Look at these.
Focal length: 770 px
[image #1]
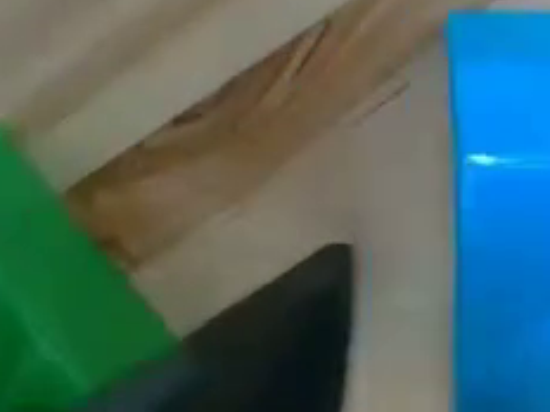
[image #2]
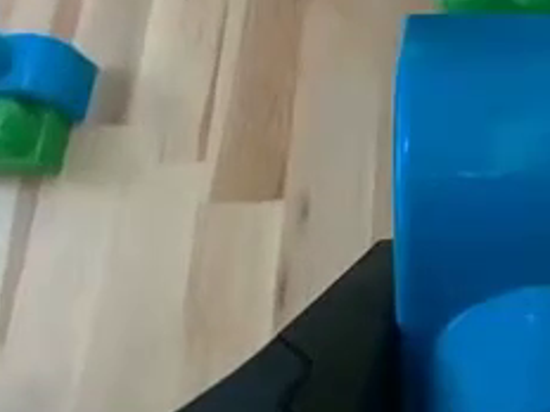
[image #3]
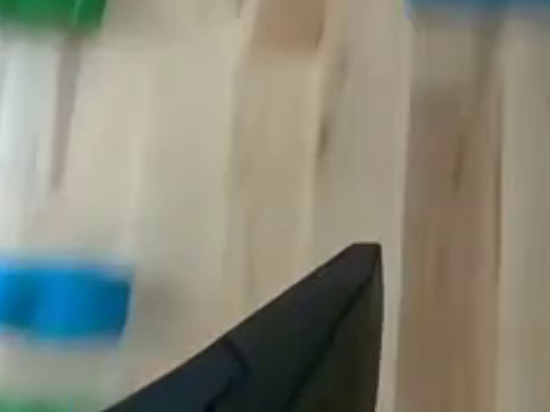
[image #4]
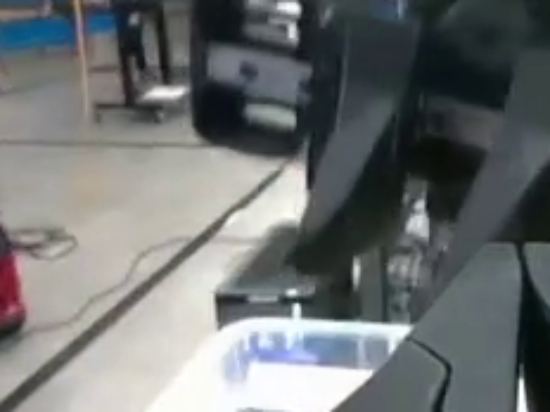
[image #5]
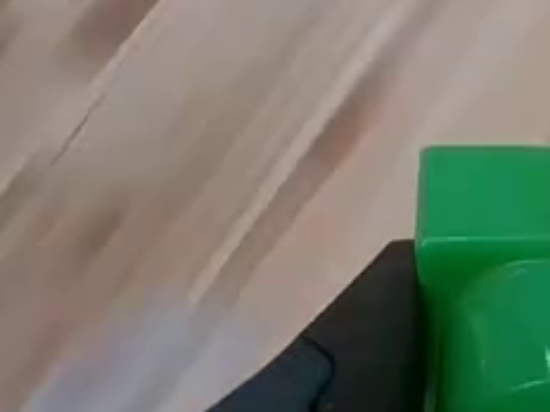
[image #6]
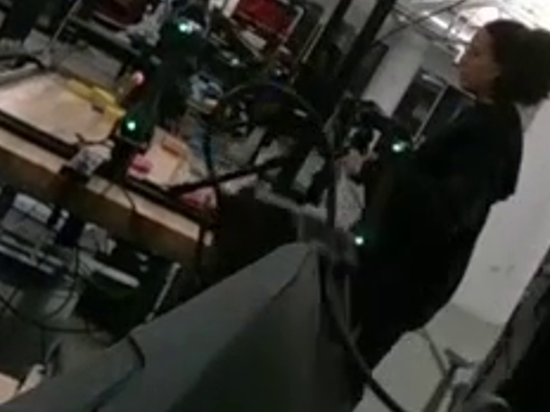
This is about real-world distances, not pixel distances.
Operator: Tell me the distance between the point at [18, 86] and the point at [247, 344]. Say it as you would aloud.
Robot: Ninety inches
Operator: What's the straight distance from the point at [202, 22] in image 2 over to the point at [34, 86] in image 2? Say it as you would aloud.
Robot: Three inches
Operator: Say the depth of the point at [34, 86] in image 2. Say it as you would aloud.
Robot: Sixteen inches
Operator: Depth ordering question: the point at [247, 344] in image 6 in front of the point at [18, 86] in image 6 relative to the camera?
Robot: Yep
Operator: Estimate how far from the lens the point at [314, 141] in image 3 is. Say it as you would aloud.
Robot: Fourteen inches
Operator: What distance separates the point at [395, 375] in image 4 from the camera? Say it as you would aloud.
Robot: Three inches
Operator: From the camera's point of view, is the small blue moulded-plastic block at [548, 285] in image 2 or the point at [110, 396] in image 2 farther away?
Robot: The point at [110, 396] in image 2
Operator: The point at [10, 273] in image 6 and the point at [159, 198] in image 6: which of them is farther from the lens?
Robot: The point at [10, 273] in image 6
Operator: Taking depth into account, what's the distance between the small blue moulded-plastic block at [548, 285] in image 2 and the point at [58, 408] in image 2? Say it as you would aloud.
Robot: Fourteen inches
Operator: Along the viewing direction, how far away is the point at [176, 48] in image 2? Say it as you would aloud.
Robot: Seventeen inches
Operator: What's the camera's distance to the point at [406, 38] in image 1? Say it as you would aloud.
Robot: Four inches
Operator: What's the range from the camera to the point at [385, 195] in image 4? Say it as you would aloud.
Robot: Seven inches
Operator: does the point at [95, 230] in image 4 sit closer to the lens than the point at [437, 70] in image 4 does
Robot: Nope
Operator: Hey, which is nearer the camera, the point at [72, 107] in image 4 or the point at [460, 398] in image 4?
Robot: The point at [460, 398] in image 4
